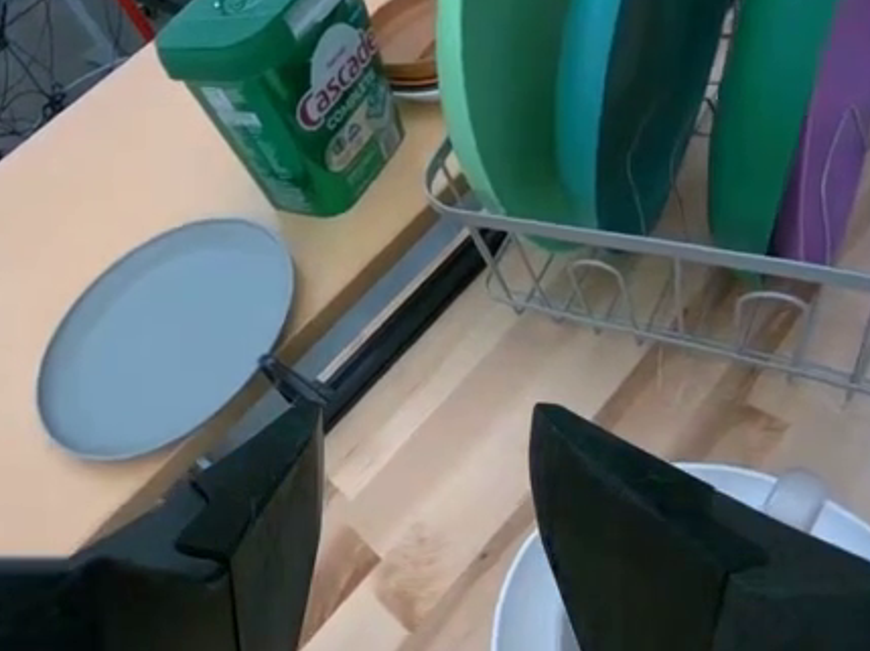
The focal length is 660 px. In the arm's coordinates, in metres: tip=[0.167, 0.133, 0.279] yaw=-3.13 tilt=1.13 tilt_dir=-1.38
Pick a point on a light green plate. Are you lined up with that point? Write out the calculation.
Light green plate: pixel (495, 76)
Spot straight below the gripper: below the picture
Offset right in the picture ≈ 0.037 m
Offset up in the picture ≈ 0.253 m
Picture right, in the arm's axes = (cos(yaw), sin(yaw)) = (cos(-3.13), sin(-3.13)) = (-1.000, -0.012)
Picture up, in the arm's axes = (-sin(yaw), cos(yaw)) = (0.012, -1.000)
Move = offset right · picture right + offset up · picture up = 0.037 · (-1.000, -0.012) + 0.253 · (0.012, -1.000) = (-0.034, -0.253) m
Goal = tip + move = (0.167, 0.133) + (-0.034, -0.253) = (0.133, -0.120) m
Distance to move = √((-0.034)² + (-0.253)²) = 0.255 m
Lined up (within 0.02 m)? 0.255 ≥ 0.02, so no
